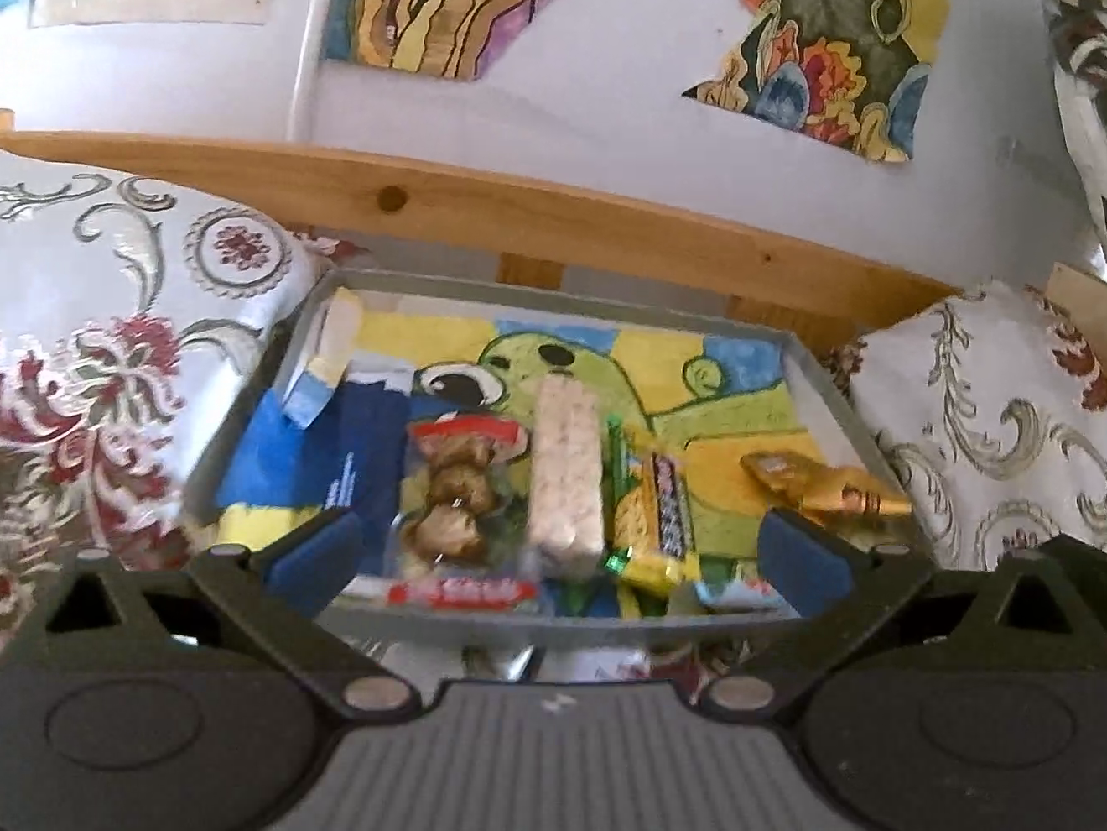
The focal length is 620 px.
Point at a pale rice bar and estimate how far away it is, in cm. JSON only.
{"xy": [566, 475], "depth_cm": 29.7}
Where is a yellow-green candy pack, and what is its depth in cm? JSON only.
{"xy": [661, 517], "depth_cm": 29.8}
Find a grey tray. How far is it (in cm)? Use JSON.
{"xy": [830, 391], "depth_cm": 41.7}
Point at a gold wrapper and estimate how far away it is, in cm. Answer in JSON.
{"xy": [816, 488], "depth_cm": 30.9}
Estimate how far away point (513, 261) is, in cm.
44.4
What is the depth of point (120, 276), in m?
0.261
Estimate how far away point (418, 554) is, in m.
0.259
